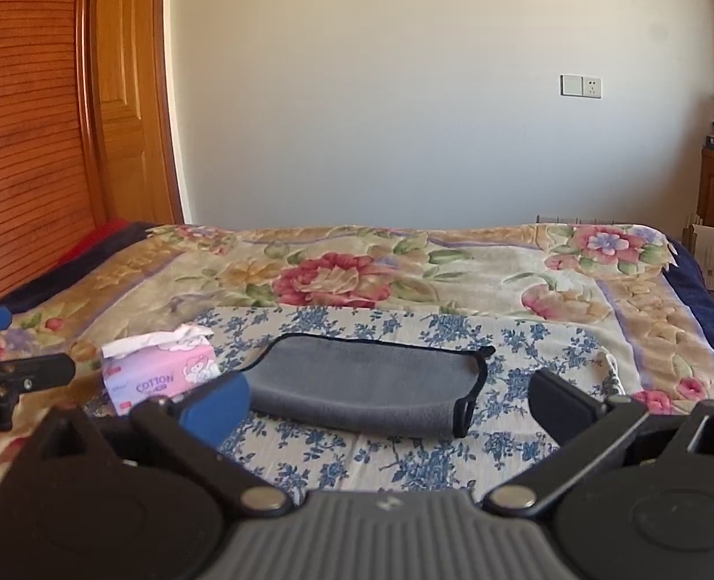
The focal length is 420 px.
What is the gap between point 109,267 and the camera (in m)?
0.899

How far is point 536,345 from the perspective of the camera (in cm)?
55.2

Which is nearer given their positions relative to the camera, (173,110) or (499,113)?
(499,113)

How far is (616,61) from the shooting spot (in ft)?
4.157

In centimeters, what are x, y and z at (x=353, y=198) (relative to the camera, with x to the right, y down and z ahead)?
(-1.9, -40.1, 184.3)

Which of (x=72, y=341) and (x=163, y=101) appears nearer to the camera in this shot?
(x=72, y=341)

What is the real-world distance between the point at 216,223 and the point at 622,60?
2047mm

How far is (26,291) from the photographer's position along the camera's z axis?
752mm

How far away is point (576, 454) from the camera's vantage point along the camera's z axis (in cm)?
6.4

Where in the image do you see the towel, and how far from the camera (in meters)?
[372, 384], 0.498 meters

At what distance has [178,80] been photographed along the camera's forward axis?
1.829 meters

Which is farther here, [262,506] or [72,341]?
[72,341]

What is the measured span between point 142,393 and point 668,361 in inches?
28.28

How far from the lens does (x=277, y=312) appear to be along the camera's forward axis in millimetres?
719

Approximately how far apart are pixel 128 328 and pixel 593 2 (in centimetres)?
187.5

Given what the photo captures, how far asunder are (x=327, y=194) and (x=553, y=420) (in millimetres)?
1834

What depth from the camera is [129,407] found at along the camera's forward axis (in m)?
0.467

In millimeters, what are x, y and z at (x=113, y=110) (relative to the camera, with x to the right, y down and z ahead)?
(-1103, -779, 1545)
